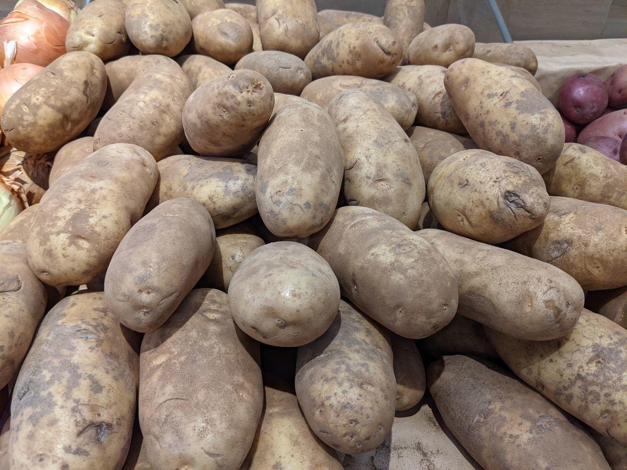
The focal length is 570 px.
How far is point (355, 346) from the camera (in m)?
0.39
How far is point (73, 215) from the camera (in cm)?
40.6
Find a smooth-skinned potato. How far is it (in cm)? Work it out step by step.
Position in the image: (348, 383)
Opposite edges: (347, 302), (349, 453)
Size in the image = sqrt((349 - 347)^2 + (453 - 302)^2) = 151 px
Real size ≈ 9.7 cm
Distance = focal length * real size / size in the image = 570 * 9.7 / 151 = 36.6 cm
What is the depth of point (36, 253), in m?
0.40
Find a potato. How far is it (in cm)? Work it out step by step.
Position in the image: (514, 300)
Opposite edges: (416, 232), (575, 322)
Size in the image = sqrt((575 - 416)^2 + (322 - 232)^2) = 183 px
Real size ≈ 12.8 cm
Distance = focal length * real size / size in the image = 570 * 12.8 / 183 = 39.9 cm
